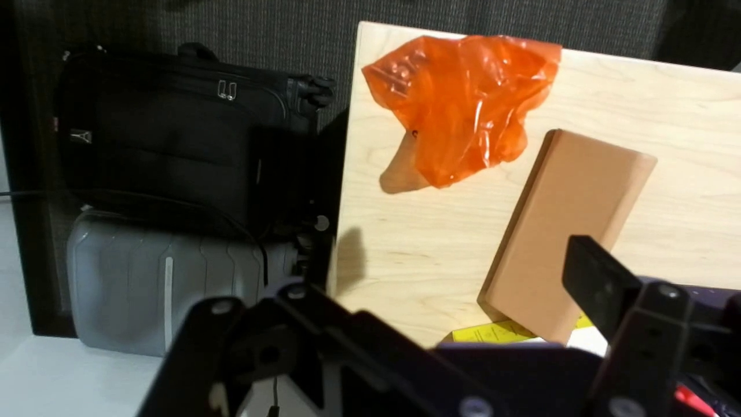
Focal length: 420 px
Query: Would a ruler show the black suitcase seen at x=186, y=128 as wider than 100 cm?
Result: nope
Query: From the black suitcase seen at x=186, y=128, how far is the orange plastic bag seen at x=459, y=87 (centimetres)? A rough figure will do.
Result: 68 cm
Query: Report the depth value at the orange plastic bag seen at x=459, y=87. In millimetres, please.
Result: 304 mm
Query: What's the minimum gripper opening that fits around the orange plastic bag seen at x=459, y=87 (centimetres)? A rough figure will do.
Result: 12 cm
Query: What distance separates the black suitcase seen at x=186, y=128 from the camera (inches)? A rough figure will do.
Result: 33 in
